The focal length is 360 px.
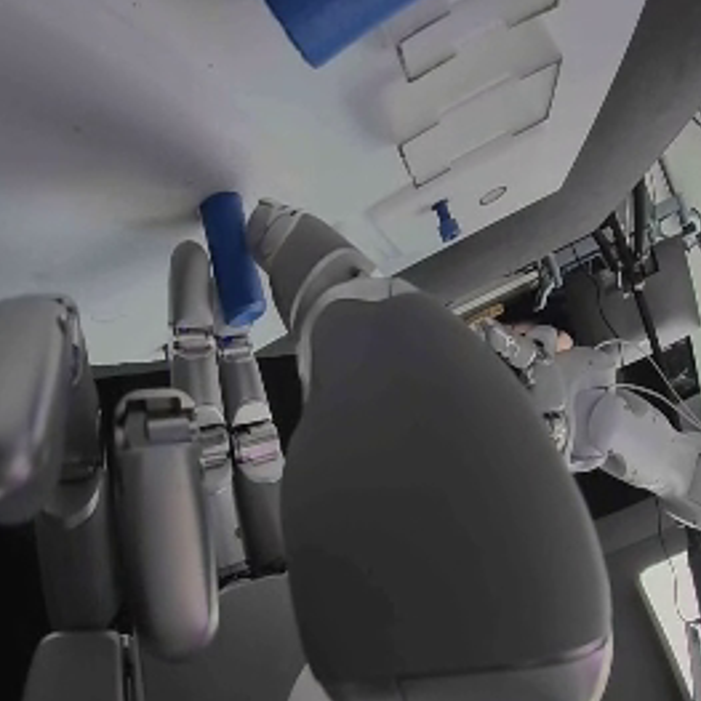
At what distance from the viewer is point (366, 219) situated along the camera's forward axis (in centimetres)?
21.2

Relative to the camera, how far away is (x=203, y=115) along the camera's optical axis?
97mm

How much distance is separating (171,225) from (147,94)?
0.208ft

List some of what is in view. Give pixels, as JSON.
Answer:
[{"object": "small blue peg", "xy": [230, 257]}]

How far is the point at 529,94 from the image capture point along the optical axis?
0.117 meters

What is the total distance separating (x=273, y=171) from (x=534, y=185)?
232 mm

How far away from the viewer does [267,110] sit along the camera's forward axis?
0.355 feet

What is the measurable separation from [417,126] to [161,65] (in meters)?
0.084

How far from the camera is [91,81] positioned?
0.217 ft

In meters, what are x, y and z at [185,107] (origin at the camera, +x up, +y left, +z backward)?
(0.059, 0.049, -0.091)

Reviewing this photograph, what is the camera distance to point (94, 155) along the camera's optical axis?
0.283 ft

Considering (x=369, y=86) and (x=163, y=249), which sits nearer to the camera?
(x=369, y=86)

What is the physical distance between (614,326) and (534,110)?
5.213 ft

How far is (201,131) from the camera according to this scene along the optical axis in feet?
0.336

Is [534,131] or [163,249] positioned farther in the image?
[534,131]

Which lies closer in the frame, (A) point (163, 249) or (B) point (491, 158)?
(A) point (163, 249)

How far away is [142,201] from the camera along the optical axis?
0.116 m

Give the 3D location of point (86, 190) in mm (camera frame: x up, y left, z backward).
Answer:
(44, 88, -95)
